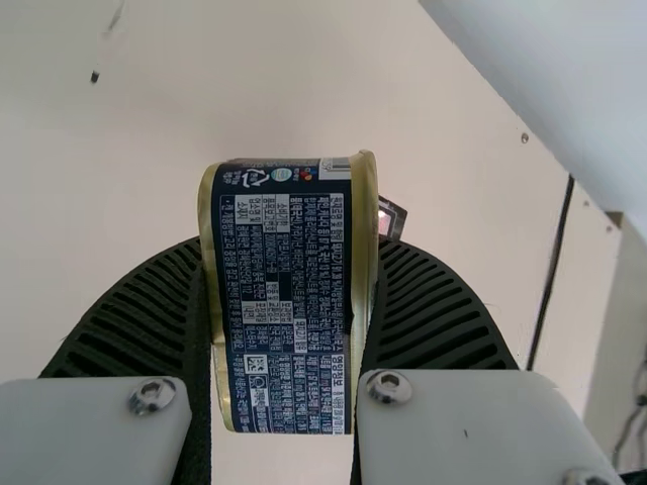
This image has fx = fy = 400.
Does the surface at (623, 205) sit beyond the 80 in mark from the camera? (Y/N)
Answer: N
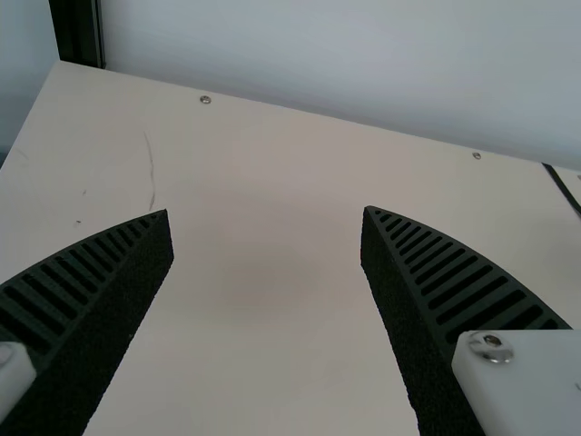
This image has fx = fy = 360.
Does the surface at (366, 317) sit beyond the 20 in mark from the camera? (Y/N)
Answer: N
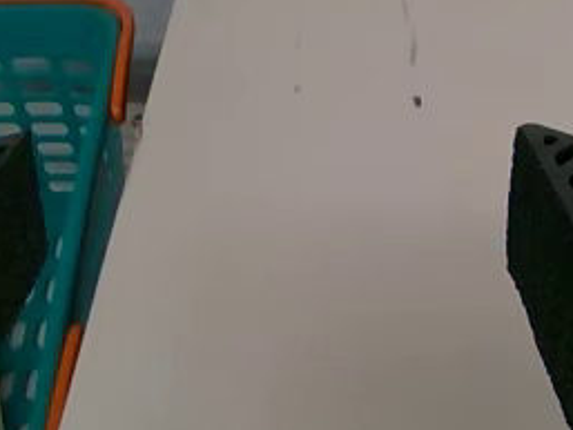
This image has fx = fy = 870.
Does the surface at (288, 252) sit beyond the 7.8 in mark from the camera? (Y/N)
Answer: Y
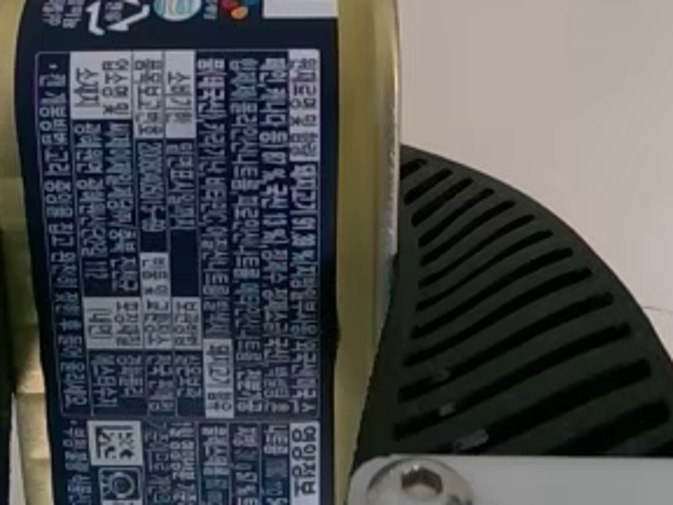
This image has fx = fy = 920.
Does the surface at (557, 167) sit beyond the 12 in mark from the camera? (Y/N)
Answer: N
